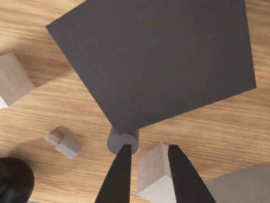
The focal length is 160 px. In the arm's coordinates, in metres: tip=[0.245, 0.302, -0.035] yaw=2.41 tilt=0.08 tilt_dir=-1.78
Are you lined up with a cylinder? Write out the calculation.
Cylinder: at (119, 141)
Spot straight below the gripper: (148, 117)
Error right in the picture ≈ -0.024 m
Error up in the picture ≈ 0.000 m
Picture right, in the arm's axes = (cos(yaw), sin(yaw)) = (cos(2.41), sin(2.41)) = (-0.744, 0.668)
Picture up, in the arm's axes = (-sin(yaw), cos(yaw)) = (-0.668, -0.744)
Move = error right * picture right + error up * picture up = -0.024 * (-0.744, 0.668) + 0.000 * (-0.668, -0.744) = (0.018, -0.016) m
New position = tip + move = (0.245, 0.302) + (0.018, -0.016) = (0.263, 0.286) m
Distance to move = sqrt(0.018^2 + (-0.016)^2) = 0.024 m
Lined up (within 0.02 m)? 0.024 >= 0.02, so no
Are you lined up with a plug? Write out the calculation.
Plug: at (63, 144)
Spot straight below the gripper: (148, 117)
Error right in the picture ≈ -0.088 m
Error up in the picture ≈ -0.028 m
Picture right, in the arm's axes = (cos(yaw), sin(yaw)) = (cos(2.41), sin(2.41)) = (-0.744, 0.668)
Picture up, in the arm's axes = (-sin(yaw), cos(yaw)) = (-0.668, -0.744)
Move = error right * picture right + error up * picture up = -0.088 * (-0.744, 0.668) + (-0.028) * (-0.668, -0.744) = (0.084, -0.038) m
New position = tip + move = (0.245, 0.302) + (0.084, -0.038) = (0.329, 0.264) m
Distance to move = sqrt(0.084^2 + (-0.038)^2) = 0.092 m
Lined up (within 0.02 m)? 0.092 >= 0.02, so no
